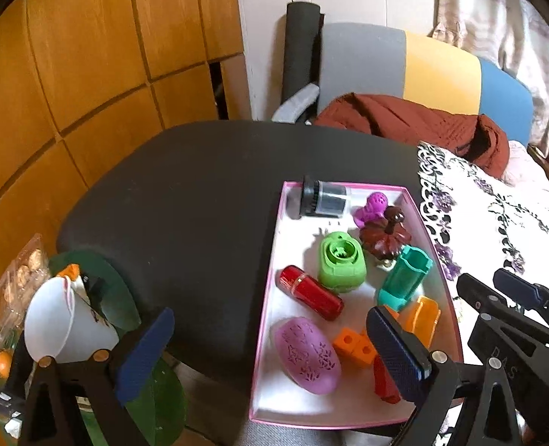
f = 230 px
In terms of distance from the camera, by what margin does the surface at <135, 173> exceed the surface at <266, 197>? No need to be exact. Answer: about 0.11 m
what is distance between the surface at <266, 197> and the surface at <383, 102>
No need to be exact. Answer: about 0.69 m
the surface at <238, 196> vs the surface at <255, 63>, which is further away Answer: the surface at <255, 63>
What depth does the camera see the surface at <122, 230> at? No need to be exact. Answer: about 0.34 m
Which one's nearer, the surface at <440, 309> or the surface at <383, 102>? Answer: the surface at <440, 309>
